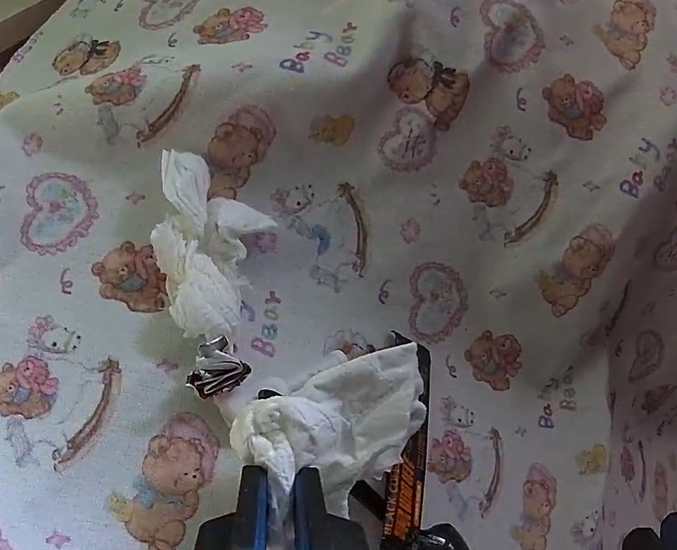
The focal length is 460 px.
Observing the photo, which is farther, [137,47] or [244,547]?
[137,47]

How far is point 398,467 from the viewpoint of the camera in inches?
5.91

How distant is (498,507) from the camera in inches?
7.03

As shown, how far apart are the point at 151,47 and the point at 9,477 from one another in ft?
0.627

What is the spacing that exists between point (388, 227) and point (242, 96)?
84 mm

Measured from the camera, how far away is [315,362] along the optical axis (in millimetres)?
177

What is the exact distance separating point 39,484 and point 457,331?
7.34 inches

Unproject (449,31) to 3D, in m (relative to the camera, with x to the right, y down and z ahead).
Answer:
(0.051, -0.108, 0.178)

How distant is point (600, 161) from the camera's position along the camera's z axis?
19.0cm

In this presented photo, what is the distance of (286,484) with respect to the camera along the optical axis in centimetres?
11.1

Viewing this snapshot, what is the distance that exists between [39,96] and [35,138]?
20 millimetres

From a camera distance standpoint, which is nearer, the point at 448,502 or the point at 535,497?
the point at 448,502

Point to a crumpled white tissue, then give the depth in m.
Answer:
[345, 409], 0.131 m

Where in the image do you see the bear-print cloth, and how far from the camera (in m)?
(502,110), 0.192 m

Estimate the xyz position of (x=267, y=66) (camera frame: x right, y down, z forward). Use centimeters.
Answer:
(-2.6, -8.6, 17.1)

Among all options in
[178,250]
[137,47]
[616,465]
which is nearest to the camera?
[178,250]

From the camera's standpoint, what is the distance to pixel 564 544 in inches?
7.01

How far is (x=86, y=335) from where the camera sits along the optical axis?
5.59 inches

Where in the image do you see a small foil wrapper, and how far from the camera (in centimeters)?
[218, 376], 14.2 centimeters

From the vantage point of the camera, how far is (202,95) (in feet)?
0.549
